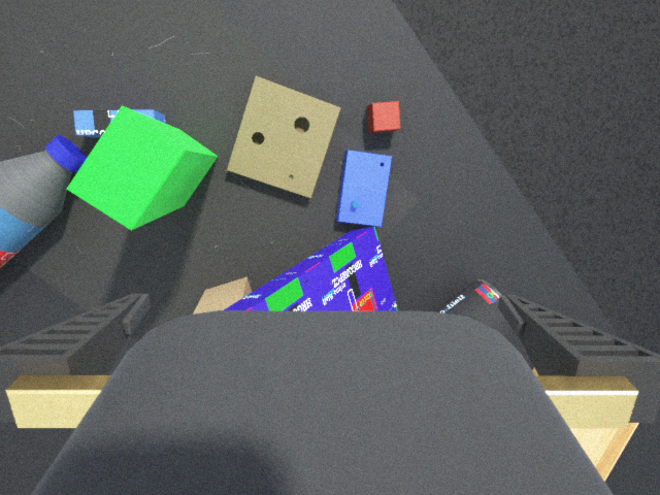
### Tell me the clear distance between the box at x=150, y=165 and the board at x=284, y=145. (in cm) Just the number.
1.2

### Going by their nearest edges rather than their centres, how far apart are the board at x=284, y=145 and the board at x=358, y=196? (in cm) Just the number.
1.8

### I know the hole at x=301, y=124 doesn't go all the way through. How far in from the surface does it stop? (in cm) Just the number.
1.3

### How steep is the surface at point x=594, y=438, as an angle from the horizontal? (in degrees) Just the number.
0

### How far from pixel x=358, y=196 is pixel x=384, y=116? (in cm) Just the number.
7.7

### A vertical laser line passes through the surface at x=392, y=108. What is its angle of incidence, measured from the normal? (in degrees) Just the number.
0

